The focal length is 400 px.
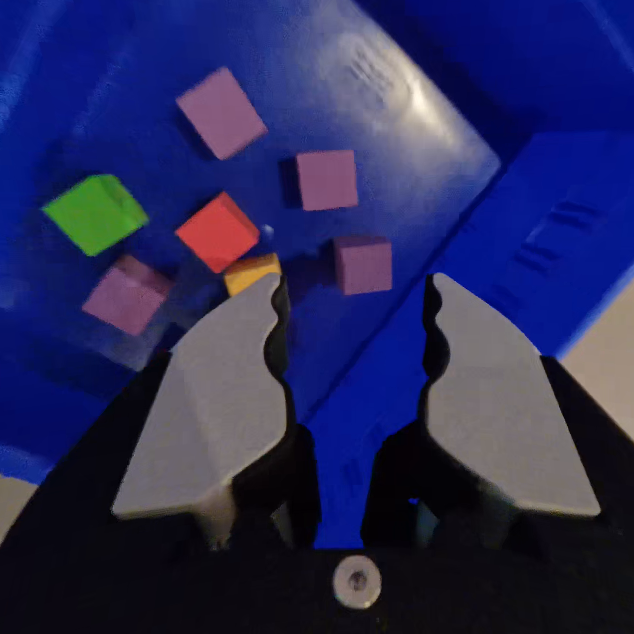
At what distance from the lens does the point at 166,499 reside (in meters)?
0.066

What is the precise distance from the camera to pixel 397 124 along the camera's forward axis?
201 millimetres

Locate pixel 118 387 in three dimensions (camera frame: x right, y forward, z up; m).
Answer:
(-0.109, 0.240, -0.039)

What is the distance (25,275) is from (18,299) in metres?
0.014

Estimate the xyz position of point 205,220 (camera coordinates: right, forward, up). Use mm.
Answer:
(-48, 184, 44)

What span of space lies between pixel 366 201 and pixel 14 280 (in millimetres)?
178

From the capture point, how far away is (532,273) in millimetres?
169

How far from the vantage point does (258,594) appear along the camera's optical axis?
5.1cm

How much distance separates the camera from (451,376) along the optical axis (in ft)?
0.276

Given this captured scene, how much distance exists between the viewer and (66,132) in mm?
183

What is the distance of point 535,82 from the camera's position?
17.2 cm

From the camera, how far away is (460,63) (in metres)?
0.192

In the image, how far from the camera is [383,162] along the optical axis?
207 millimetres

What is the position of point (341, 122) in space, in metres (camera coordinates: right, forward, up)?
(0.014, 0.198, 0.098)
